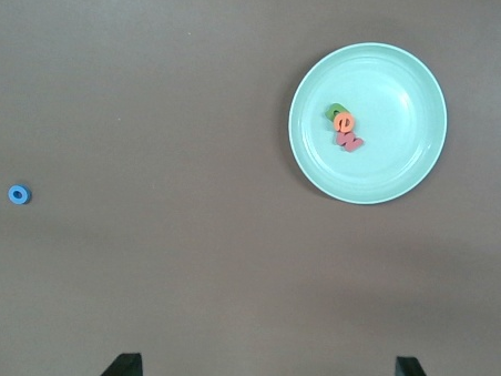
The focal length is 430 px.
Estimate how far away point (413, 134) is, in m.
0.553
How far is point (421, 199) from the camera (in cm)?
58.2
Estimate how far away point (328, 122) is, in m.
0.550
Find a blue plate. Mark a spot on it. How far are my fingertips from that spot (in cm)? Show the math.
Where the fingertips would meet: at (272, 366), depth ~ 16.4 cm
Blue plate: at (392, 97), depth ~ 54.4 cm
Forward = object depth - fingertip depth = 54.4 - 16.4 = 38.0 cm
Right of the fingertips ~ 12.8 cm
Down from the fingertips ~ -20.3 cm
Distance = sqrt(forward**2 + right**2 + down**2) = sqrt(38.0**2 + 12.8**2 + (-20.3)**2) = 44.9 cm
